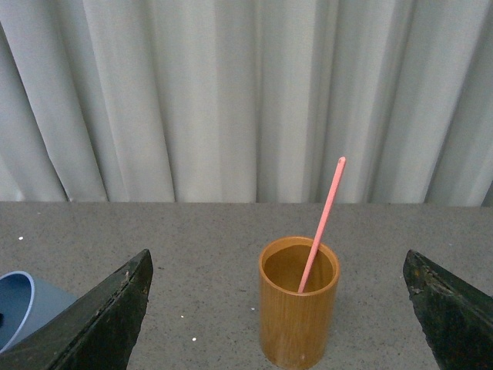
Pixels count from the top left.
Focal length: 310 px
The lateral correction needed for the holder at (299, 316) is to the right.
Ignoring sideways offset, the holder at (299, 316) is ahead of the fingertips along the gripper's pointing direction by 11.4 cm.
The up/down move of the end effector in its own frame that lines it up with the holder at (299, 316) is 17.9 cm down.
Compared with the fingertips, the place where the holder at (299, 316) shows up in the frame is lower.
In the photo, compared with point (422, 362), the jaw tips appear higher.
